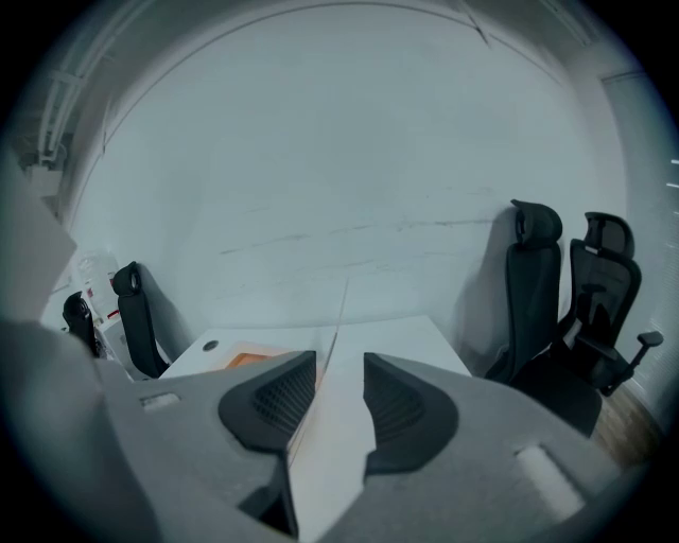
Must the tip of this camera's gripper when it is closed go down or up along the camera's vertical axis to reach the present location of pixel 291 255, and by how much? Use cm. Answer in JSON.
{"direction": "up", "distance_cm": 10.5}

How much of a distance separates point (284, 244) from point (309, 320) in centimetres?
28.3

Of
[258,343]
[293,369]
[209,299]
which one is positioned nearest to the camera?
[293,369]

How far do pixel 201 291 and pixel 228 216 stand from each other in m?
0.347

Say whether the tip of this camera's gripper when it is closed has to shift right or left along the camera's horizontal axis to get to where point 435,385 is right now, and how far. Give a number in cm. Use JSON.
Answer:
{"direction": "right", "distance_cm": 4.7}

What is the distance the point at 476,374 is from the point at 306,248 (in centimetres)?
115.6

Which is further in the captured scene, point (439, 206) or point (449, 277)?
point (449, 277)

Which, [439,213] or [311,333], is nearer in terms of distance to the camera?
[439,213]

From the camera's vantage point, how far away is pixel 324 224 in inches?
18.43

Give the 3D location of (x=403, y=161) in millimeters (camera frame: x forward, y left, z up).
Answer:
(406, -186, 326)

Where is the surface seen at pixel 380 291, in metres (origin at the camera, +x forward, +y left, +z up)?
(0.526, -0.132, -0.067)

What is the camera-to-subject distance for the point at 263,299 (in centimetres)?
54.5

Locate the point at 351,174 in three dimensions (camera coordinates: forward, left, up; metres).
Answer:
(0.423, -0.031, 0.281)

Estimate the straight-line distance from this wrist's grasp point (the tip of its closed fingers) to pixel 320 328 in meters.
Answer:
0.470

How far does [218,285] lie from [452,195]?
0.896 meters

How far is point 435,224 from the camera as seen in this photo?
458 mm

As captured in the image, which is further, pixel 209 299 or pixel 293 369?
pixel 209 299

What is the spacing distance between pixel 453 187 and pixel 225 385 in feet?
2.093

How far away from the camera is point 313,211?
45.7cm

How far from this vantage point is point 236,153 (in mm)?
398

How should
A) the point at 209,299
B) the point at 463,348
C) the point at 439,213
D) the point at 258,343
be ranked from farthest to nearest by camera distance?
1. the point at 463,348
2. the point at 209,299
3. the point at 258,343
4. the point at 439,213

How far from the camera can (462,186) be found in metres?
0.415

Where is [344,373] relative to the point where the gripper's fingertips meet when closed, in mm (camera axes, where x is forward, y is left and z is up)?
(253, -15, -203)

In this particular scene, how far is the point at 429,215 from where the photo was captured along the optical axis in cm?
45.1

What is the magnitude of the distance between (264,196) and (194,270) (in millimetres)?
432

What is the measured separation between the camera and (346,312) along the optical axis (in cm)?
55.1

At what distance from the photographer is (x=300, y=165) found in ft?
1.368
